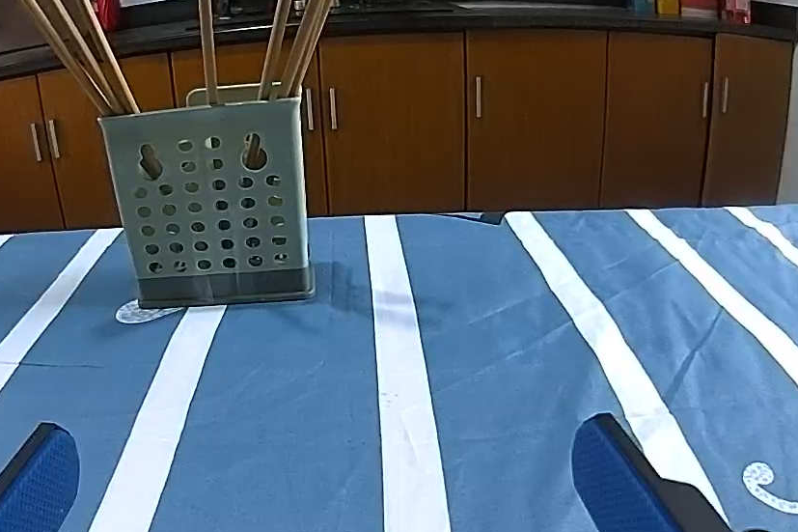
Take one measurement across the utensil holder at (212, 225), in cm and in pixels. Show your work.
True span ≈ 12.5 cm
Opposite edges: (117, 204), (304, 189)
Span in the image = √((304 − 117)² + (204 − 189)²) = 188 px
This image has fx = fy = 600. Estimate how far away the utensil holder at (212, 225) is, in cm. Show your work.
Depth = focal length × true span / span in the image = 600 × 12.5 / 188 = 39.9 cm
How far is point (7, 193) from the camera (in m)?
1.513
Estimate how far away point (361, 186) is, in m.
1.546
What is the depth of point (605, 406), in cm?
28.1
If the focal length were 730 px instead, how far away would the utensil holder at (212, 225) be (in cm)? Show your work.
Depth = focal length × true span / span in the image = 730 × 12.5 / 188 = 48.5 cm
